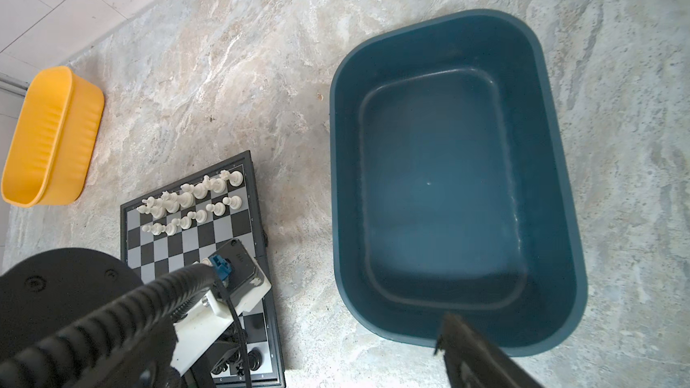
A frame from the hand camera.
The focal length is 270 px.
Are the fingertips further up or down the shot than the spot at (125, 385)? Up.
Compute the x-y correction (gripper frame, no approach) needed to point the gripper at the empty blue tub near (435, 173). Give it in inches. Right: 5.3 in, down: 1.4 in.
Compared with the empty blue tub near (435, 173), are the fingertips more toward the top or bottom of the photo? Bottom.
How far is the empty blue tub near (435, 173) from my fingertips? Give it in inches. 9.0 in.
